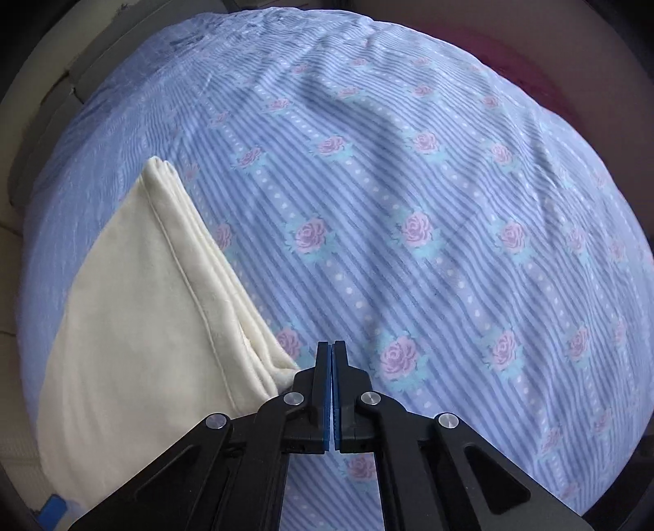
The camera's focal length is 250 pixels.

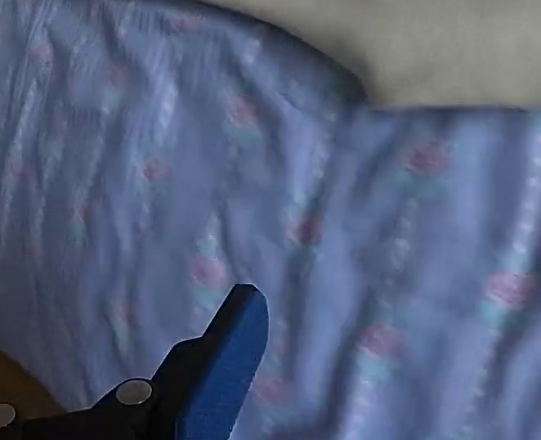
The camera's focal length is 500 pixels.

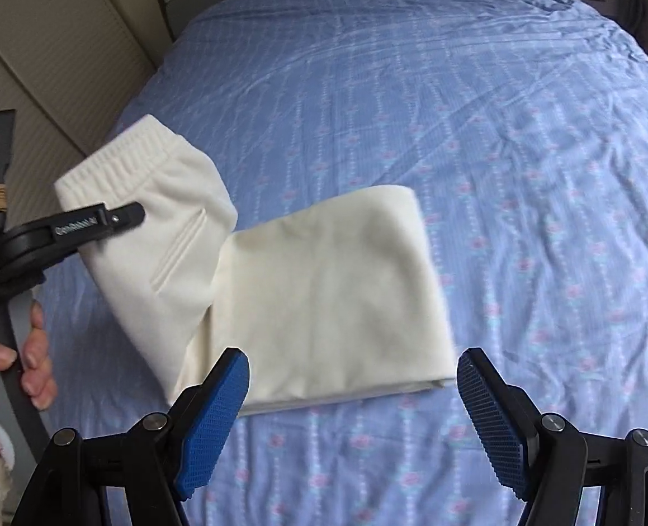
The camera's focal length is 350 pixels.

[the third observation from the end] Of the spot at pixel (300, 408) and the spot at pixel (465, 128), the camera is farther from the spot at pixel (465, 128).
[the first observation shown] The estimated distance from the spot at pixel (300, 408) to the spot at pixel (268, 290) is 8.7cm.
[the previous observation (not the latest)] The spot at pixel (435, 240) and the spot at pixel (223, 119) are 12.1cm apart.
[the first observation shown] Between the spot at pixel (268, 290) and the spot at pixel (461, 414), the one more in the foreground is the spot at pixel (461, 414).
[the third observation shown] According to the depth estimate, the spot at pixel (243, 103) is 68.8cm from the camera.
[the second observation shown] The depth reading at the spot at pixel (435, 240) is 20.3cm.
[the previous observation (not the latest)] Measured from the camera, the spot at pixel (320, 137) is 22.7cm away.
